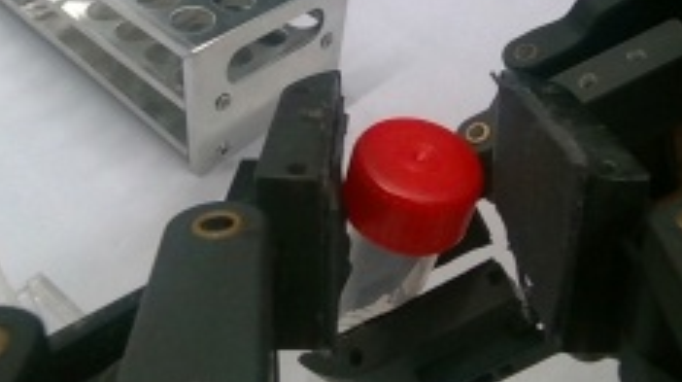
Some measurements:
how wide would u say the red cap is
2.0 cm.
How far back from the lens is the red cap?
9.6 cm.
